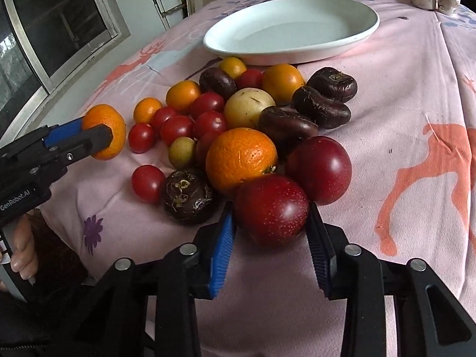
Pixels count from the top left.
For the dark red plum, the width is 3 cm.
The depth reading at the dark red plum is 10 cm.
